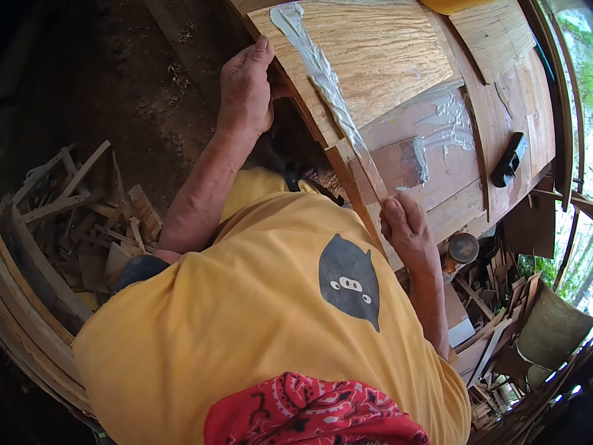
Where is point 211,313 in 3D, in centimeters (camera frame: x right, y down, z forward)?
(-6.7, 7.0, 15.9)

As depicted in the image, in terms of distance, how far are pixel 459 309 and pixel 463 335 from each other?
0.290 metres

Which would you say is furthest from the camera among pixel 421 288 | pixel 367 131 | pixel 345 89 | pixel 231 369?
pixel 367 131

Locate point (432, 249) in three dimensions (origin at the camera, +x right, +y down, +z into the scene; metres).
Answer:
(0.190, 0.039, 0.278)

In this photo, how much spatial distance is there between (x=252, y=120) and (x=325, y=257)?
0.174 metres

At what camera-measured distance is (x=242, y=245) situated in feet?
0.759

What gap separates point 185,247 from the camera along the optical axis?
296mm

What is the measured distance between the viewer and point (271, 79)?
0.846 feet

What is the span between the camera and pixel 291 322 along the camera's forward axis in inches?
6.15

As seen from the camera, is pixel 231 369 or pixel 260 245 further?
pixel 260 245

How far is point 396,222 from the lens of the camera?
0.963 feet

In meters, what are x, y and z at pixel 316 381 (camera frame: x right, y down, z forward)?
(0.011, 0.101, 0.118)

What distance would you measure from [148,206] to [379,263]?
1315 mm

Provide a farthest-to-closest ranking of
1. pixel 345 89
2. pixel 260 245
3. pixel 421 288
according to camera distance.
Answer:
1. pixel 421 288
2. pixel 345 89
3. pixel 260 245

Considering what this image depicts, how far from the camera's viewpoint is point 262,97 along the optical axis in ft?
0.717

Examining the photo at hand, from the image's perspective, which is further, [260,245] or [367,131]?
[367,131]

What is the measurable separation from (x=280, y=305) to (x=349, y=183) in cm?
38.2

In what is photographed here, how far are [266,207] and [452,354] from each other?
875 millimetres

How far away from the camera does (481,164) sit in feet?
1.547

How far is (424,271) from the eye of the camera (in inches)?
11.05

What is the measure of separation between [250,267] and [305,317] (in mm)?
69

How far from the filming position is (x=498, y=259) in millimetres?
1553
